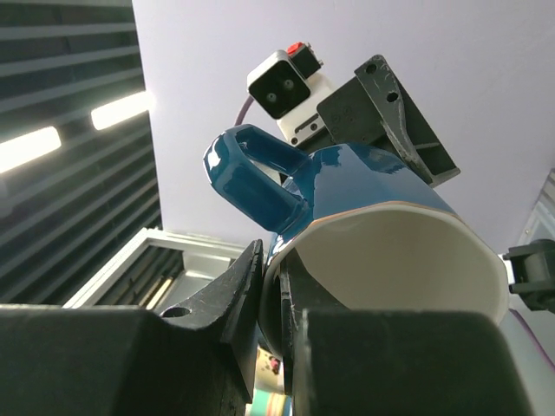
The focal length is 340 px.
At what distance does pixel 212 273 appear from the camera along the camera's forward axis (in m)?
3.828

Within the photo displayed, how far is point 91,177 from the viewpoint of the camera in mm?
2308

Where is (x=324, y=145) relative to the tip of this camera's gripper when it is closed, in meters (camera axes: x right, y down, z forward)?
(0.038, -0.068, 0.128)

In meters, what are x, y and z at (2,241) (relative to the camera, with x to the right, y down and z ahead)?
(-1.460, 0.181, 1.741)

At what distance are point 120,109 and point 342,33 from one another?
7.164 feet

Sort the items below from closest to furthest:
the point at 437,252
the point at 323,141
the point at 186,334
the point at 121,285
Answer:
the point at 186,334 → the point at 437,252 → the point at 323,141 → the point at 121,285

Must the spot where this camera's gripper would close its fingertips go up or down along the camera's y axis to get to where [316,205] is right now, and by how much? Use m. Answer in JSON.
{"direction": "up", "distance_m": 0.019}

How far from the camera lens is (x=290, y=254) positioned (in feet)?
0.401

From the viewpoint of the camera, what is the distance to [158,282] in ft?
11.498

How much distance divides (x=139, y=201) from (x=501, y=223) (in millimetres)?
2760

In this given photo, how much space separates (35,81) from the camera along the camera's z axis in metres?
1.847

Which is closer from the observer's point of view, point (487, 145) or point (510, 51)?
point (510, 51)

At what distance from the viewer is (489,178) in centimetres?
67.8

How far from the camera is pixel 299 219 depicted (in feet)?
0.408

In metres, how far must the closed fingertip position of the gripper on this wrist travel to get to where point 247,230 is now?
0.741

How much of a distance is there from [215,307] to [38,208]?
2317mm

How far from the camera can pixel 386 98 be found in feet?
0.724

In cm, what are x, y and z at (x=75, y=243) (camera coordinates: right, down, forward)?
(-136.3, 24.0, 219.7)

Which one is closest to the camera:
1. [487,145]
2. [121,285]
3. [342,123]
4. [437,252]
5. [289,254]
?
[289,254]

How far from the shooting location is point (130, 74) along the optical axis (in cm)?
257.8

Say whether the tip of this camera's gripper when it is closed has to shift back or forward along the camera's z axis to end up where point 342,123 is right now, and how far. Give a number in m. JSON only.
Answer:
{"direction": "forward", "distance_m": 0.106}

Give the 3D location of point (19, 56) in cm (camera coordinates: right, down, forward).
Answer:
(-137.3, -77.5, 174.7)

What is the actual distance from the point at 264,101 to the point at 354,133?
83 millimetres

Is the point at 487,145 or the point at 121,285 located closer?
the point at 487,145

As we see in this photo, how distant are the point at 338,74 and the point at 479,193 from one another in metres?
0.379

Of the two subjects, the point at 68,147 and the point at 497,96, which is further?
the point at 68,147

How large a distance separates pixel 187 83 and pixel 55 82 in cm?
173.8
